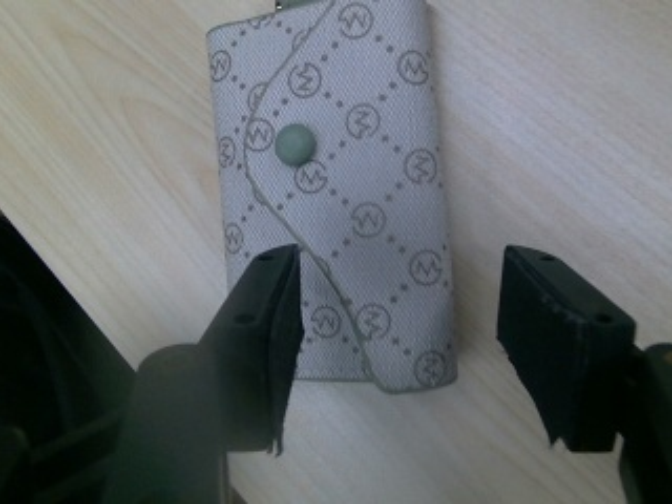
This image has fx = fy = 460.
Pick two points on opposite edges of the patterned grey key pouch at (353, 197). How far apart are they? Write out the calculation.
Physical size ≈ 6.1 cm
Endpoints: (224, 209), (442, 189)
Size in pixels = sqrt((442 - 224)^2 + (209 - 189)^2) = 219 px
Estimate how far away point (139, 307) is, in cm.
16.3
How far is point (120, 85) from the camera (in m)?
0.163
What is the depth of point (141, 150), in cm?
16.1
